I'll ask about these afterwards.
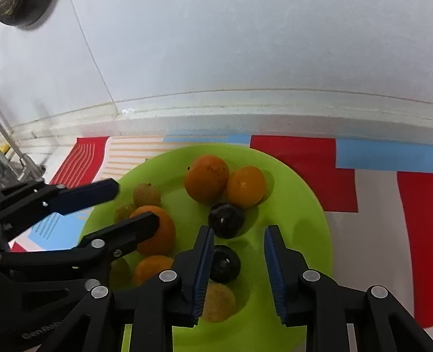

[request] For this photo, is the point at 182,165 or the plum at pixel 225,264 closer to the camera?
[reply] plum at pixel 225,264
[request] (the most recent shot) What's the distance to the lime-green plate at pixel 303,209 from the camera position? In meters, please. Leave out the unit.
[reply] 0.161
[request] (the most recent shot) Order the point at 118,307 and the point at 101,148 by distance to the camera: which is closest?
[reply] point at 118,307
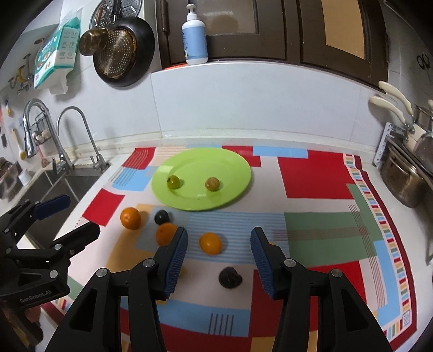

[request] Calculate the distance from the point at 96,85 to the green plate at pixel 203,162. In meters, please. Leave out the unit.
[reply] 0.456
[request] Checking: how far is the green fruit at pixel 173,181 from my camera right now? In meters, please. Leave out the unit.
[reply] 0.327
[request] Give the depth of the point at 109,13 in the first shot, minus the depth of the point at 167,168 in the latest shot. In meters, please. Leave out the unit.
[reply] -0.207
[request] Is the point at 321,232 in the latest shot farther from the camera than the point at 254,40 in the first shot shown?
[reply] yes
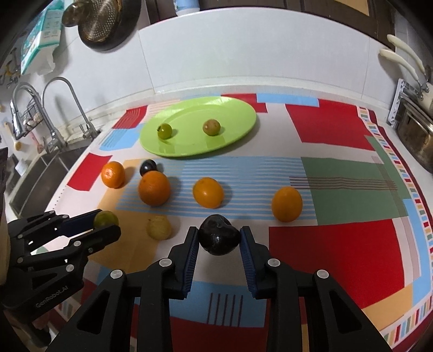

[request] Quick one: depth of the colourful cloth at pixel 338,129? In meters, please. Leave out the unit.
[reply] 0.254
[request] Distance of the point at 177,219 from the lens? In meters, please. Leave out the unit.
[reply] 0.175
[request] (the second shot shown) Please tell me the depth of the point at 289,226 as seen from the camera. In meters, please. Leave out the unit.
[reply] 0.257
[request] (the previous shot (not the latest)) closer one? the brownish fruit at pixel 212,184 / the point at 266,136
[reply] brownish fruit at pixel 212,184
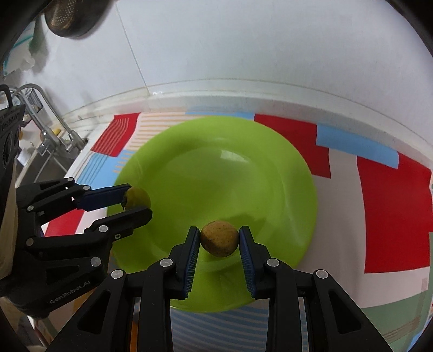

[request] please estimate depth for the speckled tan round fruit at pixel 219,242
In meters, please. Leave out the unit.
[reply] 0.106
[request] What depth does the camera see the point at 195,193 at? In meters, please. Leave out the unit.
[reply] 0.168
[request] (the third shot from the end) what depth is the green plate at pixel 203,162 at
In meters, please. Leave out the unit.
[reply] 0.408
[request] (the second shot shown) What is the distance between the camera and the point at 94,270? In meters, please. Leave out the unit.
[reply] 0.198
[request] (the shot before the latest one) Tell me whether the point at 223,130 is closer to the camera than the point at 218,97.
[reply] yes
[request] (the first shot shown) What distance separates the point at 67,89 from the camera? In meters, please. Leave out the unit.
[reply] 0.280
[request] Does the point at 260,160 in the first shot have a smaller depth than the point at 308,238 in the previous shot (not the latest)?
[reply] no
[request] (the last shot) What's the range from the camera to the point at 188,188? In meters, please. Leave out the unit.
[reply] 0.173
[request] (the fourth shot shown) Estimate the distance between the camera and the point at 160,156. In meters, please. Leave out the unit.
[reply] 0.193
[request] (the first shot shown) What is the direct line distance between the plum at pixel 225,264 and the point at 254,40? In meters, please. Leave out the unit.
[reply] 0.177
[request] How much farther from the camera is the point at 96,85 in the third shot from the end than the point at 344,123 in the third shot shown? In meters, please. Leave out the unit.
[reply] 0.092
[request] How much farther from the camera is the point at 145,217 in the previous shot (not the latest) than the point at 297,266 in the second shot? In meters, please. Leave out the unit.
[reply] 0.111
